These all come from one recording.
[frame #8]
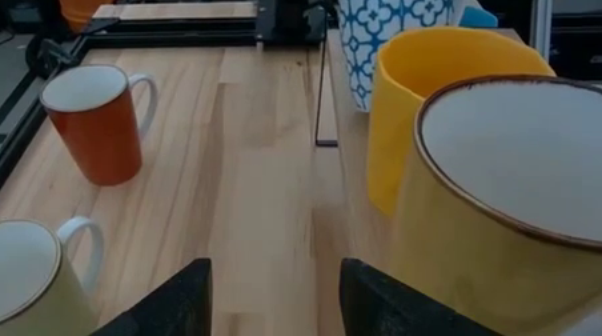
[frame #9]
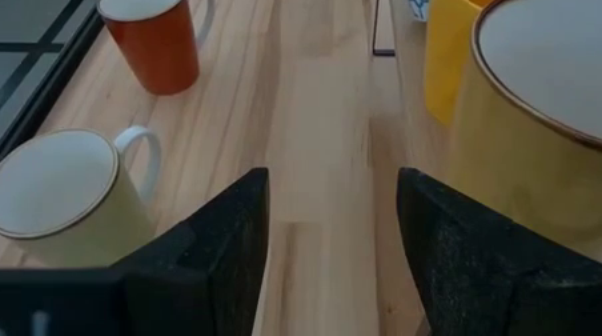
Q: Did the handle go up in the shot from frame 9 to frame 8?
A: no
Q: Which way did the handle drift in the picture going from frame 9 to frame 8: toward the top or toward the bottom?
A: toward the bottom
